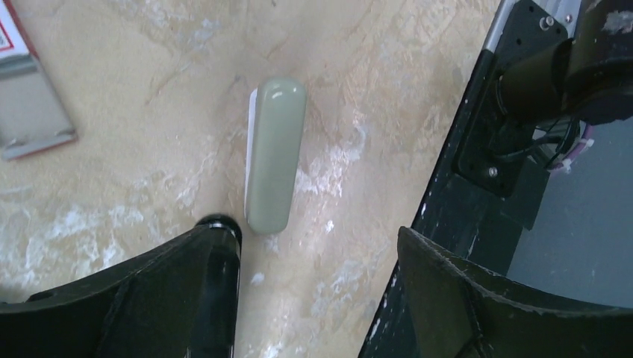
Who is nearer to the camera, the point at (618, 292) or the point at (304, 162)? The point at (304, 162)
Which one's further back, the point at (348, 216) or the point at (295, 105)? The point at (348, 216)
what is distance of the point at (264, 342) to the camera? 0.249 meters
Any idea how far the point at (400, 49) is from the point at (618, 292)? 0.367 meters
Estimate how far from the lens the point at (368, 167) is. 0.279 meters
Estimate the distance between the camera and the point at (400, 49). 0.292 meters
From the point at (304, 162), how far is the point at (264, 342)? 0.146 meters
